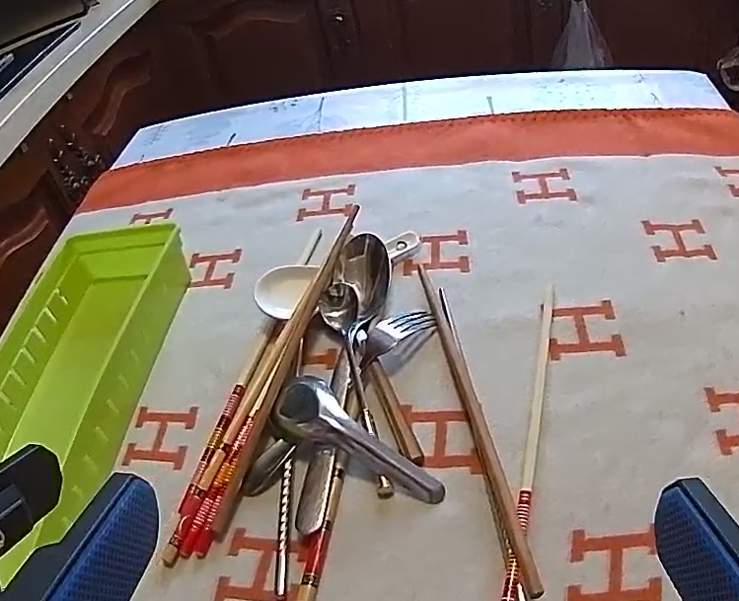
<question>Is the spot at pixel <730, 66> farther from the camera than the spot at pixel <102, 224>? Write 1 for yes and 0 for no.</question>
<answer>1</answer>
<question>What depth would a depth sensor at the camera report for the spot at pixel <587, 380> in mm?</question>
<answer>Approximately 327 millimeters</answer>
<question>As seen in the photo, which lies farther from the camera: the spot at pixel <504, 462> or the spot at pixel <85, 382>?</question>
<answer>The spot at pixel <85, 382></answer>
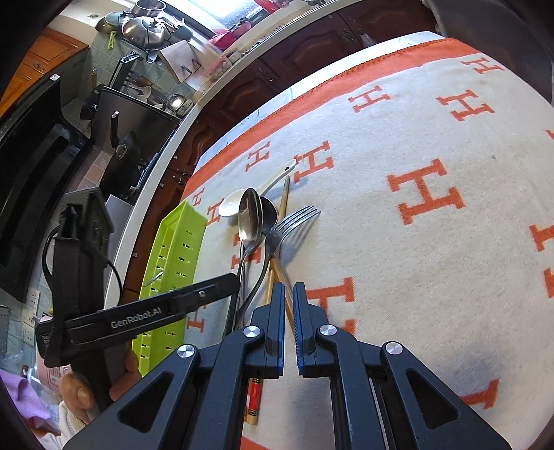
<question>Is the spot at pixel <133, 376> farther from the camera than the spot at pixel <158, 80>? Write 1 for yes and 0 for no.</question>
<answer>0</answer>
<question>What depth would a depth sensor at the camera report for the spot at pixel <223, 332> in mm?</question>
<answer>Approximately 193 millimeters</answer>
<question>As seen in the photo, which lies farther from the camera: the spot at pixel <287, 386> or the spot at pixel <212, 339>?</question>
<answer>The spot at pixel <212, 339></answer>
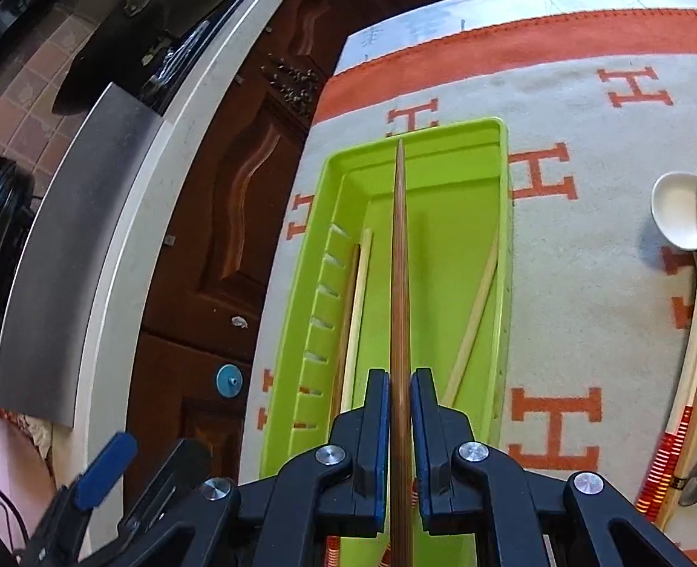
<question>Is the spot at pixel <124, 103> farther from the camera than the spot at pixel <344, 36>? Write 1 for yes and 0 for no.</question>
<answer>0</answer>
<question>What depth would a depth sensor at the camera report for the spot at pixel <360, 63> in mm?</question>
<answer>Approximately 359 millimeters</answer>
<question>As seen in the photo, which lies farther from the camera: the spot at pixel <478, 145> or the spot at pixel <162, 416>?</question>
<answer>The spot at pixel <162, 416></answer>
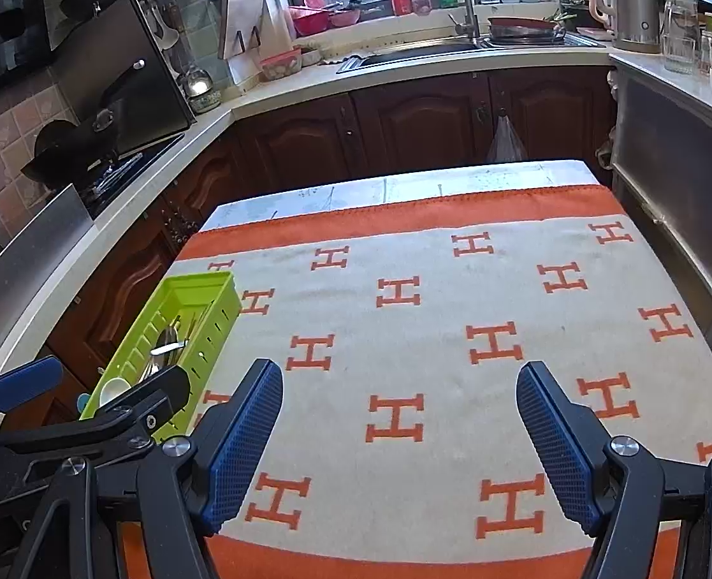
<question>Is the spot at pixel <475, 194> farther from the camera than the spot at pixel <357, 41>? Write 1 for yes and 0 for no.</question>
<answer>0</answer>
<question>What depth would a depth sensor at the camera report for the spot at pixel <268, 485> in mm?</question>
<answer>Approximately 286 millimeters</answer>
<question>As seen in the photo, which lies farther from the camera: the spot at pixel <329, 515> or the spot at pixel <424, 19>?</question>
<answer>The spot at pixel <424, 19></answer>
